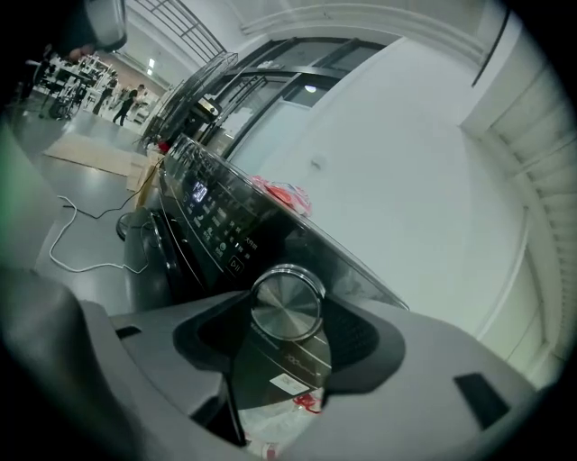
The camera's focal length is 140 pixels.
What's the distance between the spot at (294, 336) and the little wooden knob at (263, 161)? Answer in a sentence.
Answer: I can't answer that: there isn't a little wooden knob in the photo.
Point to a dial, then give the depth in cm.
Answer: (287, 305), 9.5 centimeters
